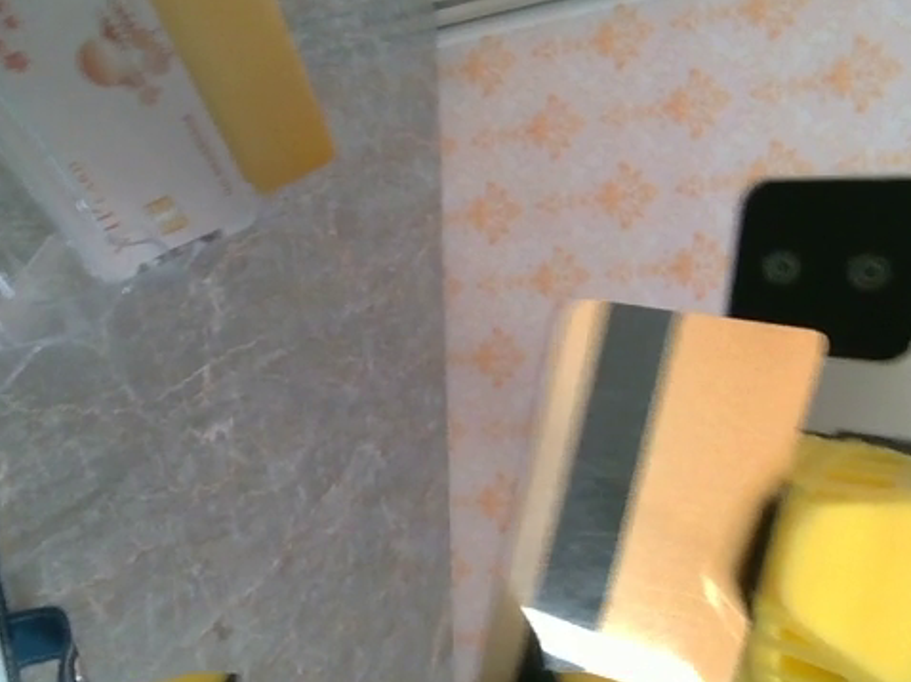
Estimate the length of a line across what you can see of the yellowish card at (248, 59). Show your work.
Actual size ~ 3.1 cm
Opposite edges: (197, 85), (290, 39)
Size in the image = sqrt((290 - 197)**2 + (85 - 39)**2) = 104 px
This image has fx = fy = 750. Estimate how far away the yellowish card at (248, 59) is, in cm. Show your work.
Distance from the camera = focal length * actual size / size in the image = 750 * 3.1 / 104 = 22.4 cm
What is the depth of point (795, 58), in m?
0.62
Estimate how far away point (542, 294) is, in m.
0.71
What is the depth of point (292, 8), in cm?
44.8
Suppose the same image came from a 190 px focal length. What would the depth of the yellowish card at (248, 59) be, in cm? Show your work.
Distance from the camera = focal length * actual size / size in the image = 190 * 3.1 / 104 = 5.7 cm
